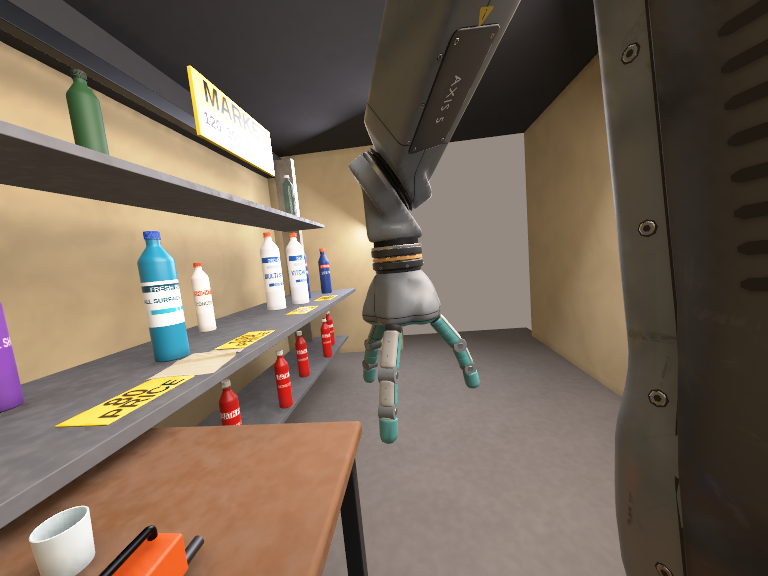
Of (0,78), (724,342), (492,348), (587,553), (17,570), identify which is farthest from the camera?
(492,348)

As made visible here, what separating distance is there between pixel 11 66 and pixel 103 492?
1889 millimetres

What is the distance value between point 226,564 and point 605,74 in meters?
0.59

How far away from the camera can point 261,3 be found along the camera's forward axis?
1.46 m

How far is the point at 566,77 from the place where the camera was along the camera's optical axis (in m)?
2.38

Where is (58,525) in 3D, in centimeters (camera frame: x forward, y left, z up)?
(42.0, 46.0, -33.5)

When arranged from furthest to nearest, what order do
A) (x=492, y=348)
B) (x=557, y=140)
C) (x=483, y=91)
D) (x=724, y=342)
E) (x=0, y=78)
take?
(x=492, y=348)
(x=557, y=140)
(x=483, y=91)
(x=0, y=78)
(x=724, y=342)

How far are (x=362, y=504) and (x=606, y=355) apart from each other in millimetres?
2071

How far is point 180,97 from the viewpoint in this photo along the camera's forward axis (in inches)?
76.70

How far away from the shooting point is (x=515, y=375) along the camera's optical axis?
2.66 metres

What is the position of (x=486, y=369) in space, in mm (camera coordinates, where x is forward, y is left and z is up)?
(2848, -982, -781)

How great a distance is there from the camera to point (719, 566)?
6.3 centimetres

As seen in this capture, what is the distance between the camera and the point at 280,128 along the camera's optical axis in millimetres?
2811

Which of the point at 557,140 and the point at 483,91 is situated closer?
the point at 483,91

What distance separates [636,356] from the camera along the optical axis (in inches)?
3.14

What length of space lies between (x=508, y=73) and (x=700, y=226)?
9.371 ft

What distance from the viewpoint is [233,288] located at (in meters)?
2.75

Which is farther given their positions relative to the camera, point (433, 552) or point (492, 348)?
point (492, 348)

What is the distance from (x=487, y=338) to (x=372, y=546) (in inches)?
116.57

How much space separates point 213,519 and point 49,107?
2.05 m

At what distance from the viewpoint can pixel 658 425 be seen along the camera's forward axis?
0.241 ft

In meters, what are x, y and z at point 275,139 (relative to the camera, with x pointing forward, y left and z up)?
(3.045, 1.112, 1.522)

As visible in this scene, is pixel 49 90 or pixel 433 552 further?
pixel 49 90
